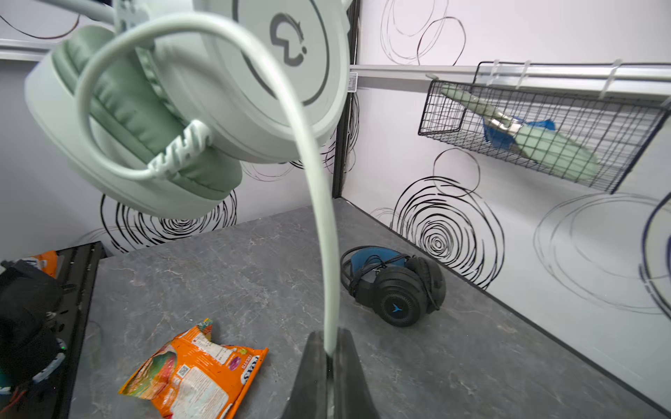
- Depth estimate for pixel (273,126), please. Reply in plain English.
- Its depth is about 9.9 cm.
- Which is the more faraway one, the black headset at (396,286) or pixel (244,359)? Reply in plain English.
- The black headset at (396,286), by depth.
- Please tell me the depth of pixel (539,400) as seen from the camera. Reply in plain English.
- 35.6 cm, roughly.
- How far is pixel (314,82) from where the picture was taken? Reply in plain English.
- About 11.5 cm.
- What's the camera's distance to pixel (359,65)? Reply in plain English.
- Depth: 77.1 cm.
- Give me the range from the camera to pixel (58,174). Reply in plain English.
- The camera is 49.9 cm from pixel (58,174).
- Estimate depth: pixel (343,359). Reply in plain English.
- It's about 7.4 cm away.
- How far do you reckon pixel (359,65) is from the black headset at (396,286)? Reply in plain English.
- roughly 67.5 cm
